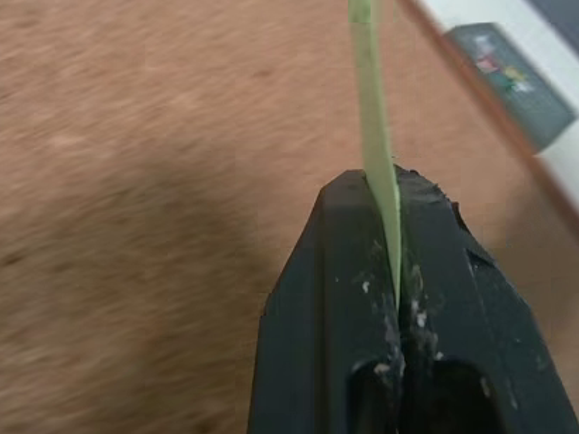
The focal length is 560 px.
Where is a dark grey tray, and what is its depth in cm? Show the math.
Pixel: (517, 68)
Opposite edges: (467, 24), (560, 135)
Apparent size = √((560 − 467)² + (135 − 24)²) = 145 px
Real size ≈ 9.4 cm
Distance = focal length × real size ÷ apparent size = 560 × 9.4 ÷ 145 = 36.3 cm
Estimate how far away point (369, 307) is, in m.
0.06
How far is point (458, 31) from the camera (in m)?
0.35
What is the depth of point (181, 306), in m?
0.11
